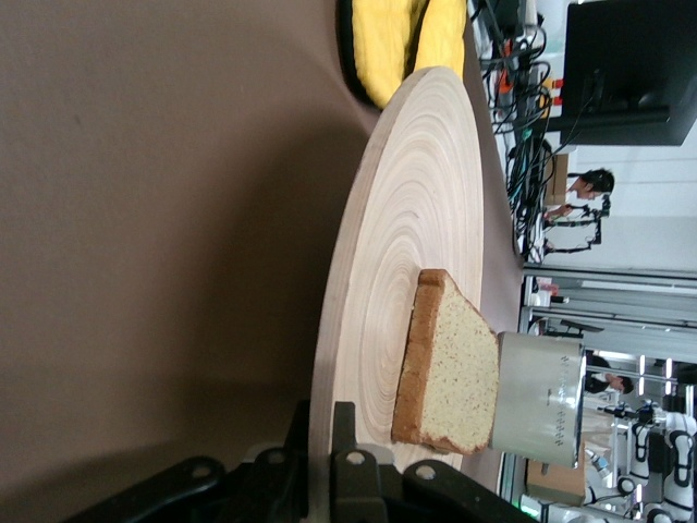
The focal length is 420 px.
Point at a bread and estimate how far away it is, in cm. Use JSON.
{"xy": [449, 380], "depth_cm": 28.2}
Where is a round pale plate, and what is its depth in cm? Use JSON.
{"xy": [415, 207], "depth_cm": 23.6}
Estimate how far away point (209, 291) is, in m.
0.172
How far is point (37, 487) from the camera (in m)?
0.118
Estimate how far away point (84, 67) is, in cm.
12.3
